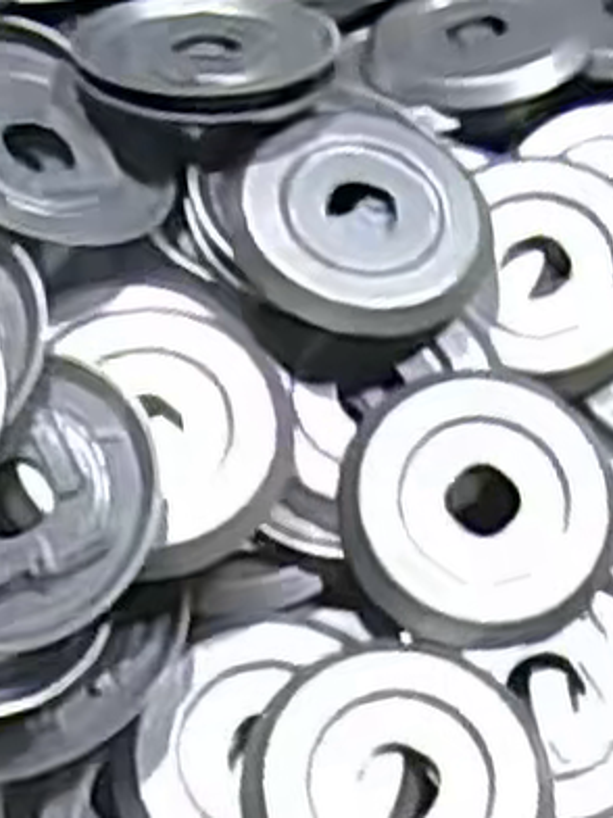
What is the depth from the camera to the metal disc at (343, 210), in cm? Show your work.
Opposite edges: (227, 224), (490, 224)
Physical size across the line of sight ≈ 8.2 cm
Apparent size = 490 − 227 = 263 px
Focal length ≈ 1540 px
Depth = focal length × physical size / apparent size = 1540 × 8.2 / 263 = 48.0 cm
